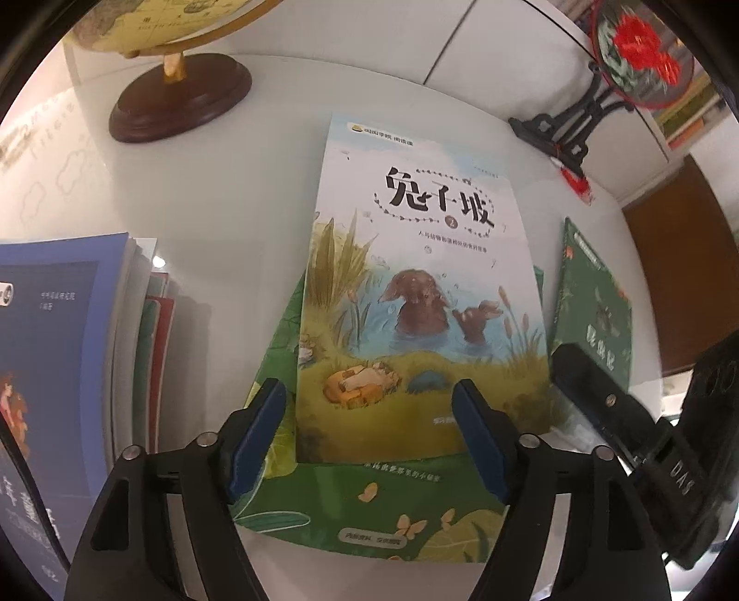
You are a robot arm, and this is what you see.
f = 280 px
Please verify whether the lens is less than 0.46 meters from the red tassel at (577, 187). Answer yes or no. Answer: yes
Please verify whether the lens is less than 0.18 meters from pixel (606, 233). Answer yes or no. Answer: no
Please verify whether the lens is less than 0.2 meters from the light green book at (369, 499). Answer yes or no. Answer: yes
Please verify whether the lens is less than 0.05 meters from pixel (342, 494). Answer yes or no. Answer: no
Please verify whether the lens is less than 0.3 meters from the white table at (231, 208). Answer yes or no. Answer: yes
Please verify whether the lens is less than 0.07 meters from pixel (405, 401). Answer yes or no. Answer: no
